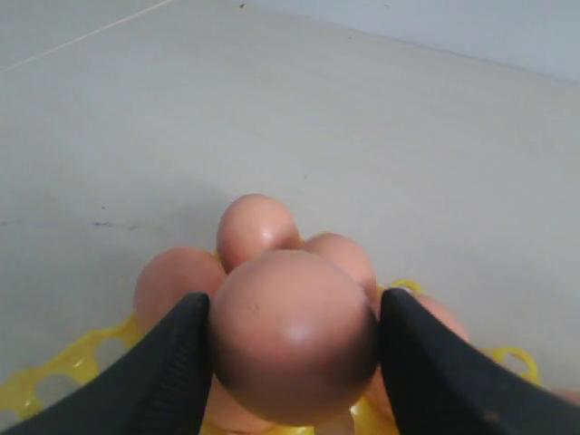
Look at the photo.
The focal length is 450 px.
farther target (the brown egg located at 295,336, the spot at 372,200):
spot at 372,200
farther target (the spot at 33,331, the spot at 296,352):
spot at 33,331
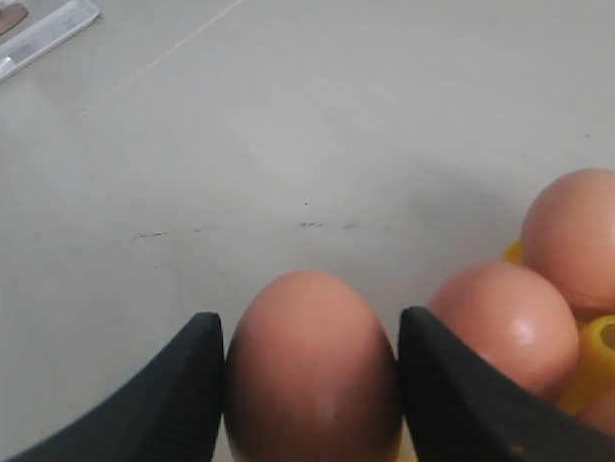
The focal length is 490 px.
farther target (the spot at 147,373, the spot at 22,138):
spot at 22,138
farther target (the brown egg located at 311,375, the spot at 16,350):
spot at 16,350
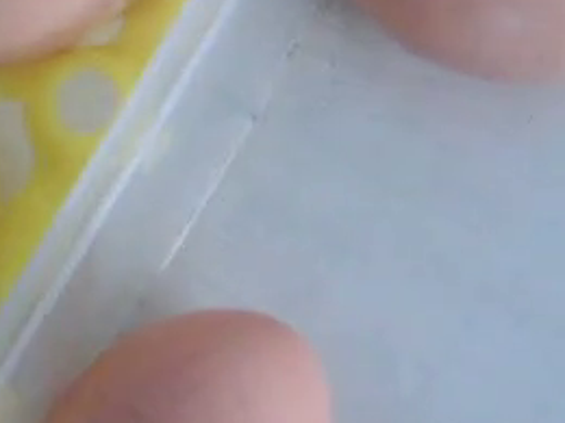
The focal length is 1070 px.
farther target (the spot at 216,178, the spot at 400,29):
spot at 216,178
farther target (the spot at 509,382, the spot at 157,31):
spot at 509,382
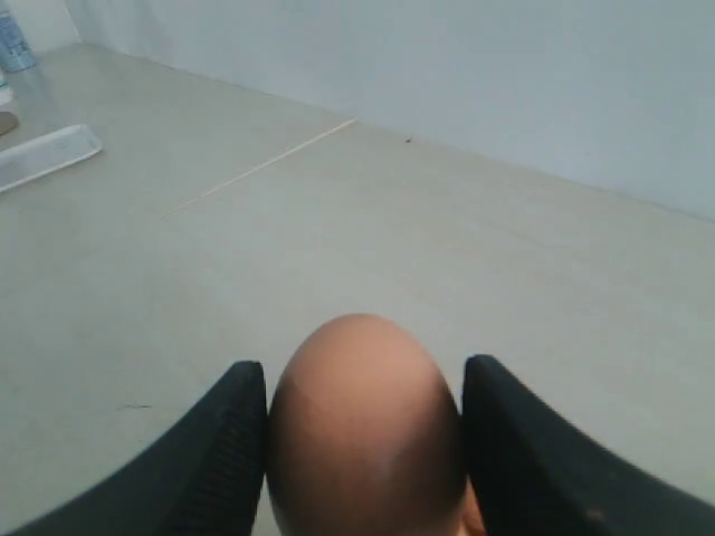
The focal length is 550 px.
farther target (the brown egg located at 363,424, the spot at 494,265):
spot at 494,265
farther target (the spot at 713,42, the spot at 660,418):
spot at 713,42
